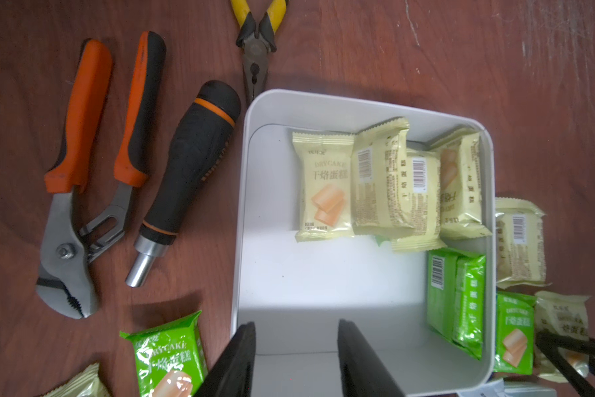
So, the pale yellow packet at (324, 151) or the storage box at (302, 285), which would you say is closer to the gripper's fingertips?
storage box
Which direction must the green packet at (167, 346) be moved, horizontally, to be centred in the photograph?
right
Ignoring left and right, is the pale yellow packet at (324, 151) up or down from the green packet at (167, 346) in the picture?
up
